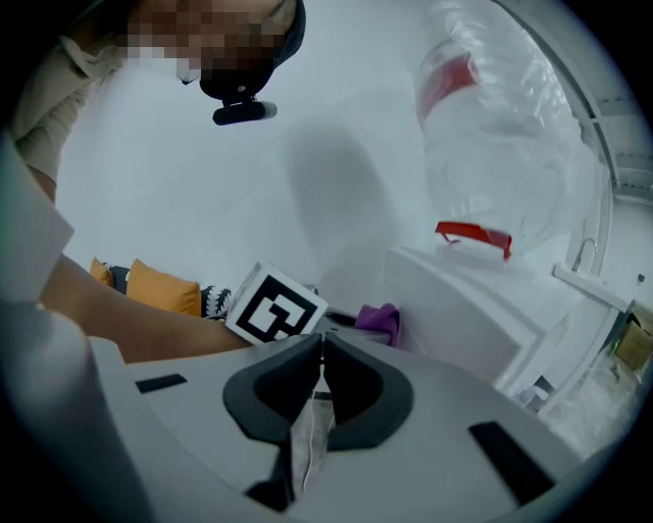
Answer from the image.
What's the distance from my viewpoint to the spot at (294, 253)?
17.2in
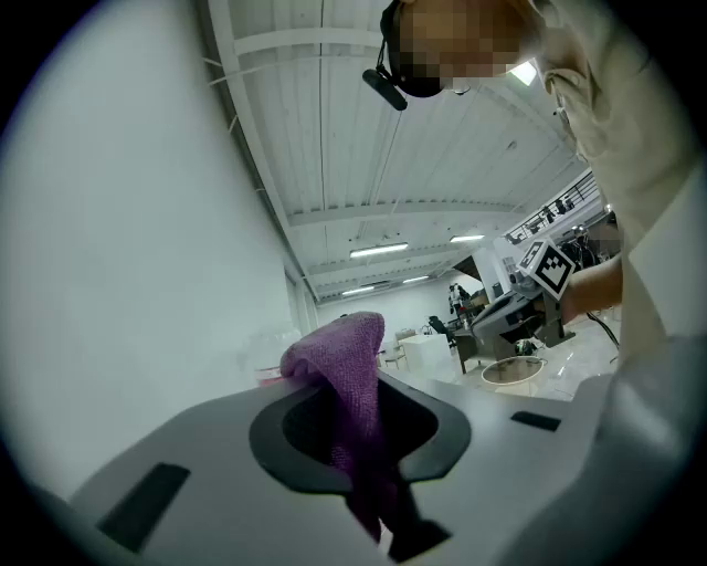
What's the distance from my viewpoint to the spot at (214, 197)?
27.8in
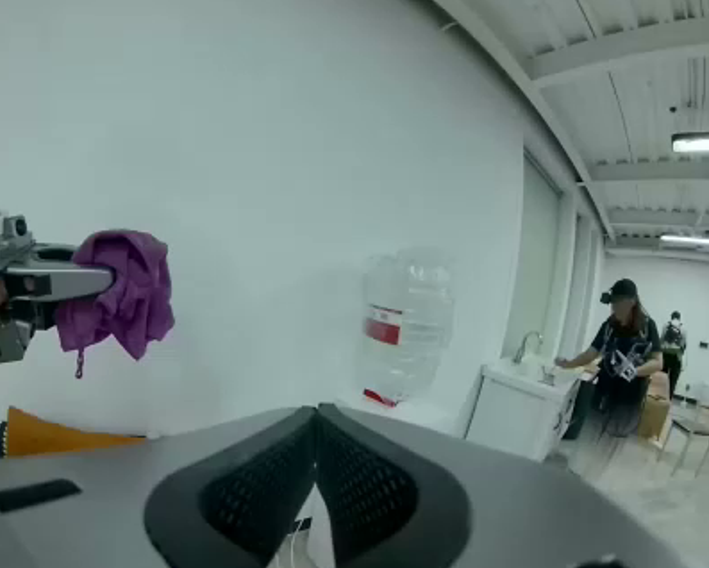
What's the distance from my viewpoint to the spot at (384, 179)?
40.8in
